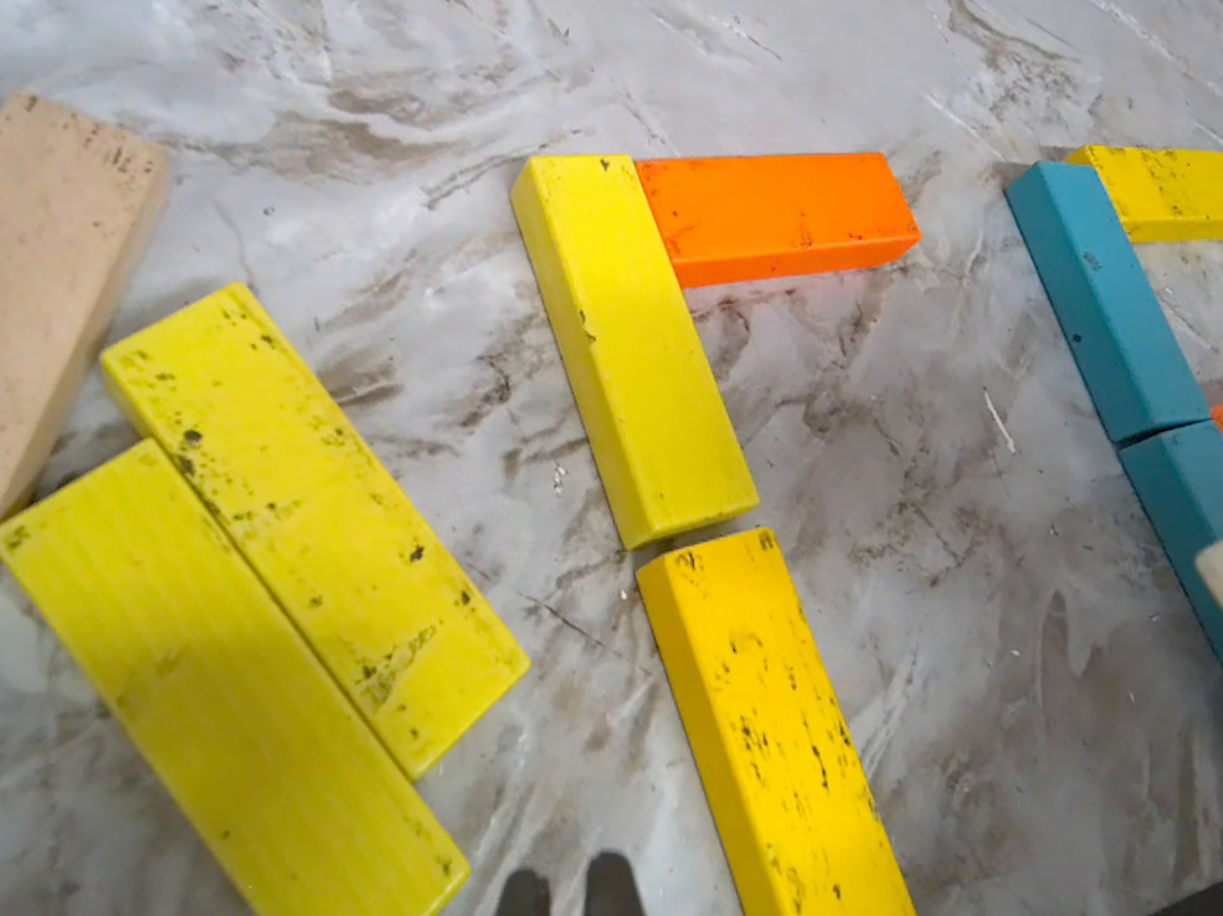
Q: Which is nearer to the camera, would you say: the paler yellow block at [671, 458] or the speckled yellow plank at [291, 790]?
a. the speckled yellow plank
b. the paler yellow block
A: a
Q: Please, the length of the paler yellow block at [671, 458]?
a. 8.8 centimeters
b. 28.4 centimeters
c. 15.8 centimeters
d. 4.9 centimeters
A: a
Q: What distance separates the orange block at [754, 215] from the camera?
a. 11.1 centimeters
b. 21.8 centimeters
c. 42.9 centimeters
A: b
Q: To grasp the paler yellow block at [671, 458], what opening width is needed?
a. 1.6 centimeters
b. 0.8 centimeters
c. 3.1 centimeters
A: c
